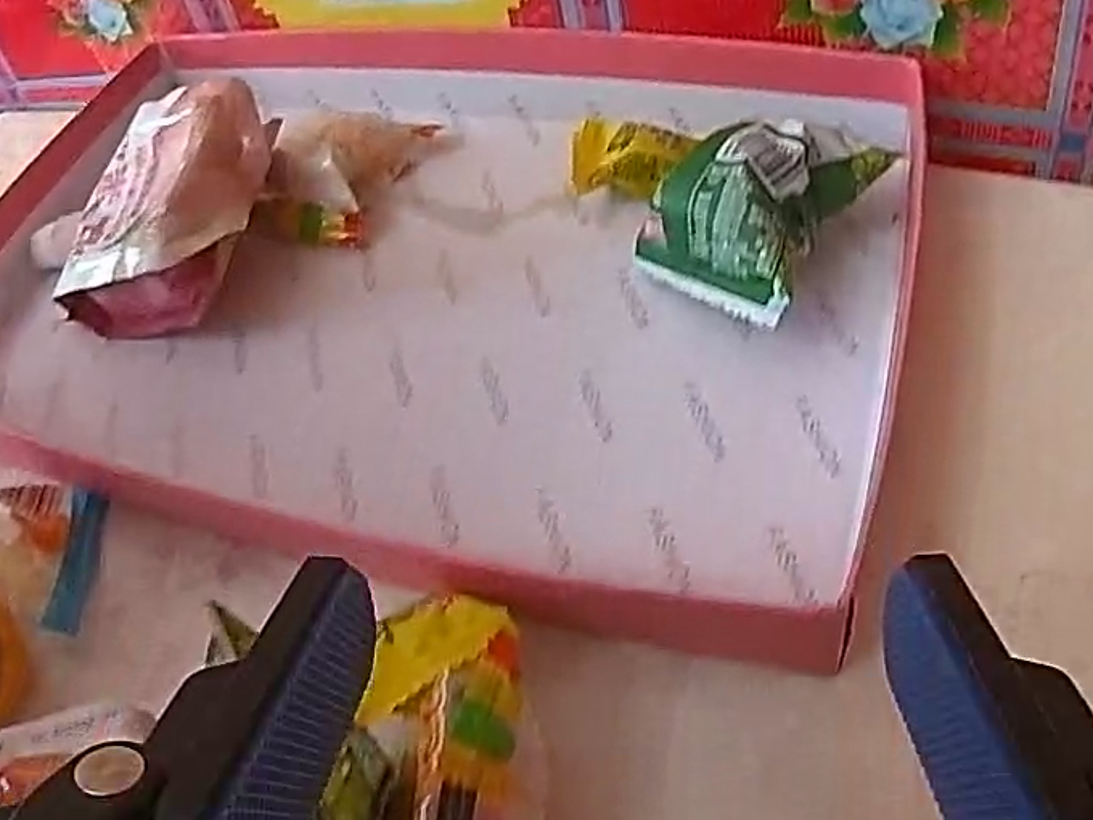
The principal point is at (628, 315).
**What is the camera-relative position of the green pea packet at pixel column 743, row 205, in centimeters, with the axes x right, y up, z forward?**
[2.5, 2.5, 22.5]

